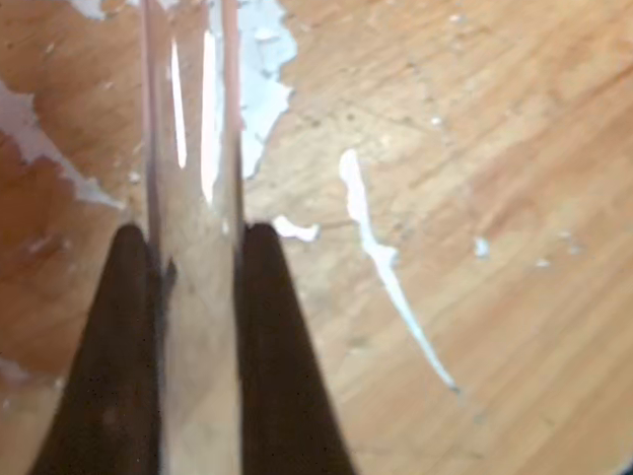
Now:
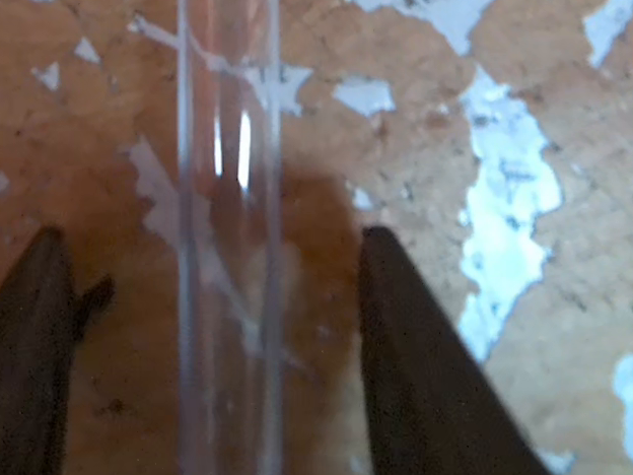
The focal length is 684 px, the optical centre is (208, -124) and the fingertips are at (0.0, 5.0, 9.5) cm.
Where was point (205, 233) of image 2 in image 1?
[32, 120]
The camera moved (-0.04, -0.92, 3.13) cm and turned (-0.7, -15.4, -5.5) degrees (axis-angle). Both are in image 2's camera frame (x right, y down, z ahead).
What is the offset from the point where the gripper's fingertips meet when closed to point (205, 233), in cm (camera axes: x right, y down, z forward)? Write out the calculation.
Match in image 1: (32, 120)
Lens distortion: small
Without the rotation = (32, 120) rotated by (0.7, 15.4, 5.5) degrees = (199, 94)
Parallax in y = 94 - 233 = -139 px
Pixels from centre = 94 - (-124) = 218 px
Depth = (focal length * move down - pixels from centre * move ahead) / parallax = (684 * (-0.92) - 218 * 3.13) / (-139) = (-629.28 - 682.34) / (-139) = -1311.62 / (-139) = 9.4 cm
Right of the camera ≈ -0.1 cm
Down from the camera ≈ 4.6 cm
From the fingertips = (right, down, depth) - fingertips = (-0.1, 4.6, 9.4) - (0.0, 5.0, 9.5) = (-0.1, -0.4, -0.1) cm
Is that point where the fingertips would close? yes
